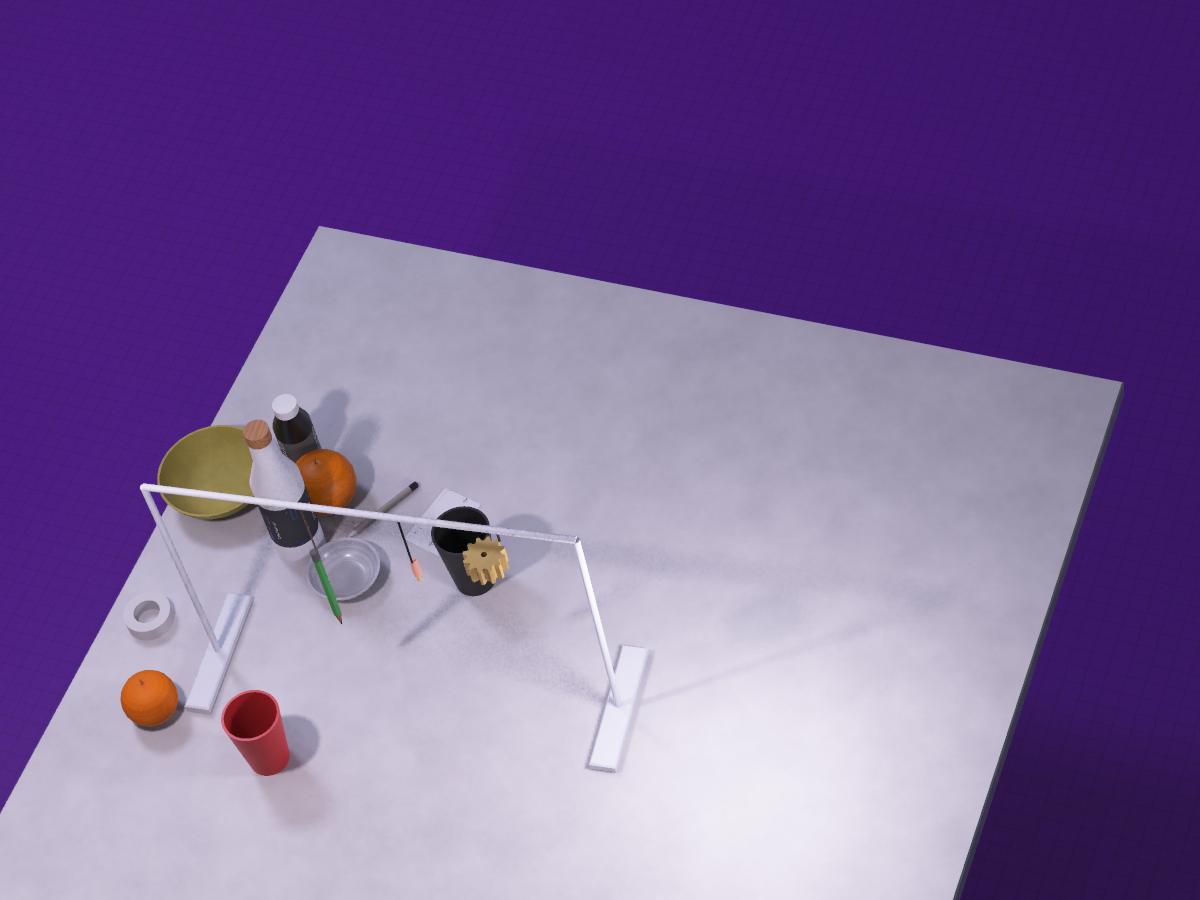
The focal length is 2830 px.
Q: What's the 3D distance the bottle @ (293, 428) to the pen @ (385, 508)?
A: Around 0.15 meters.
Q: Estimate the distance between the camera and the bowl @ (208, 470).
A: Around 3.48 meters.
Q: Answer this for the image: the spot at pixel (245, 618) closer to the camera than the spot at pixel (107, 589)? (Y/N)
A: Y.
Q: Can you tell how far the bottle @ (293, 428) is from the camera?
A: Around 3.38 meters.
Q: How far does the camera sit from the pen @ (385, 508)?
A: Around 3.40 meters.
